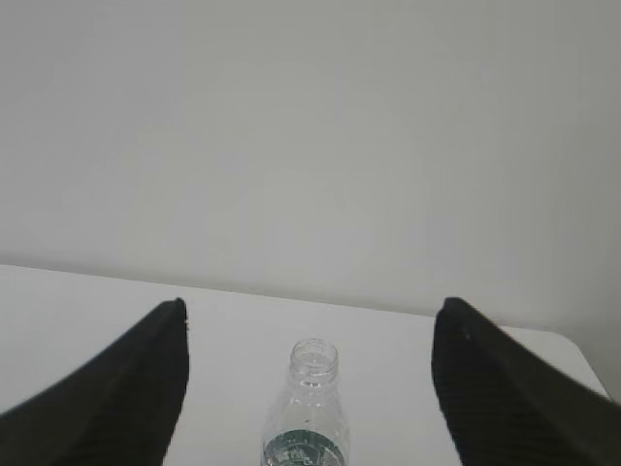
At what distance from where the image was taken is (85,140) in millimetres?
587

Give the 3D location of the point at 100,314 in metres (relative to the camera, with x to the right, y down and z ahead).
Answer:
(-0.259, 0.120, 0.584)

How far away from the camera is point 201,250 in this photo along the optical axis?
2.109 ft

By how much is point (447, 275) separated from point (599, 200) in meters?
0.195

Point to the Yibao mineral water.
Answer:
(307,414)

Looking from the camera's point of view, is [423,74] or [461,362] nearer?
[461,362]

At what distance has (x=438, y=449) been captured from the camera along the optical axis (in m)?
0.440

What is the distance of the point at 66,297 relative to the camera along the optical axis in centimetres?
60.9

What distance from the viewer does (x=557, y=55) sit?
19.56 inches

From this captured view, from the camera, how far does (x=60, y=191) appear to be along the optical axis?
0.620 m

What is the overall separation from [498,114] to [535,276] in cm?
22.0

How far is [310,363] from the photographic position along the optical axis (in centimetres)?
29.3

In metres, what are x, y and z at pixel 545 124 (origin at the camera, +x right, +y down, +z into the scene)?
(0.257, -0.100, 0.528)

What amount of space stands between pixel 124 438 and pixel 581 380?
591 millimetres

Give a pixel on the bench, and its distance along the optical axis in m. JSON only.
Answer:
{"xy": [86, 301], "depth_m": 0.604}

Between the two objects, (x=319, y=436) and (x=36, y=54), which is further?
(x=36, y=54)

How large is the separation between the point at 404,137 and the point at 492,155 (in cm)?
10.3

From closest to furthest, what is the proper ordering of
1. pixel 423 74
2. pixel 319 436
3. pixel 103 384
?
pixel 103 384 < pixel 319 436 < pixel 423 74

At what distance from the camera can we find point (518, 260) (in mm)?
604
